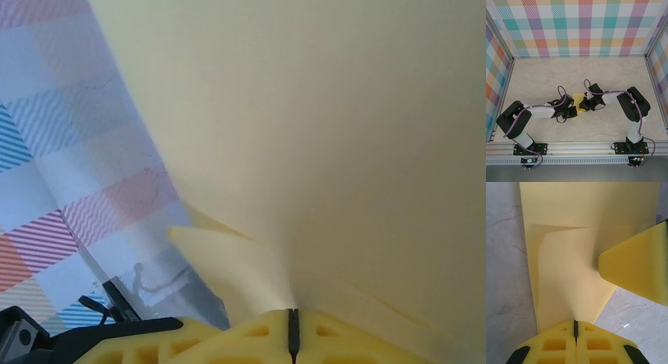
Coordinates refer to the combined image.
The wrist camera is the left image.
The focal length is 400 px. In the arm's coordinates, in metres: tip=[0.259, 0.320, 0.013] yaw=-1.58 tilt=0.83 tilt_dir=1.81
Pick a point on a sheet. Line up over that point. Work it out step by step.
Sheet: pixel (393, 122)
Spot straight below the gripper: (308, 321)
Gap right in the image ~ 0.015 m
Gap up in the image ~ 0.060 m
Image right, in the arm's axes = (cos(yaw), sin(yaw)) = (cos(-1.58), sin(-1.58)) = (-0.009, -1.000)
Image up, in the arm's axes = (-sin(yaw), cos(yaw)) = (1.000, -0.009)
Move = gap right * image right + gap up * image up = 0.015 * (-0.009, -1.000) + 0.060 * (1.000, -0.009) = (0.060, -0.016) m
Goal = tip + move = (0.259, 0.320) + (0.060, -0.016) = (0.319, 0.304) m
Distance to move = sqrt(0.060**2 + (-0.016)**2) = 0.062 m
Already lined up (within 0.02 m)? 0.062 >= 0.02, so no
